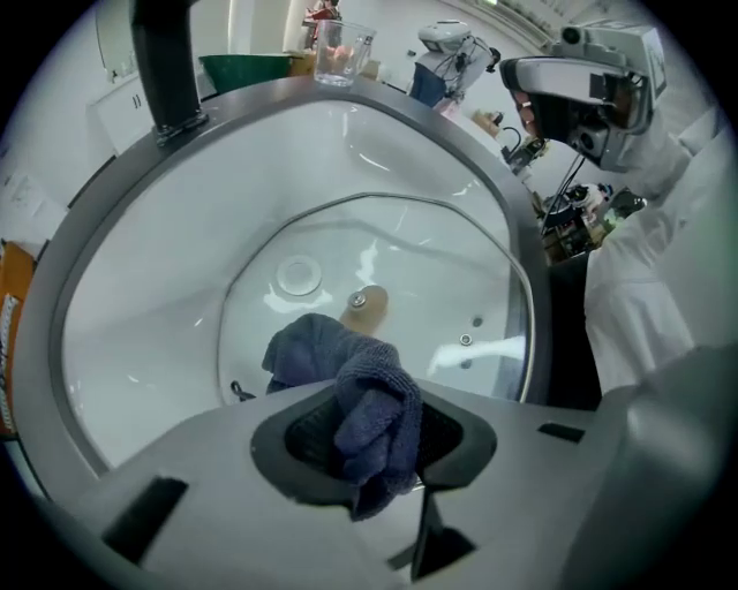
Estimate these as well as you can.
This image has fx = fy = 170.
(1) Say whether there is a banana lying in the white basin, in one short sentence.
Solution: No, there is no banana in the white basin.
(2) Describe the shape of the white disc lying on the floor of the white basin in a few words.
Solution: Round and flat
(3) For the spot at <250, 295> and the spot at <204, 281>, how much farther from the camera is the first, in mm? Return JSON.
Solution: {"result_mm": 48}
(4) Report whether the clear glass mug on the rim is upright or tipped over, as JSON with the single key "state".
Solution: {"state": "upright"}
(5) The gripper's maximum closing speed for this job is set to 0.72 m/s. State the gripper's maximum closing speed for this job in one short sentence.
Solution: The maximum closing speed is 0.72 m/s.
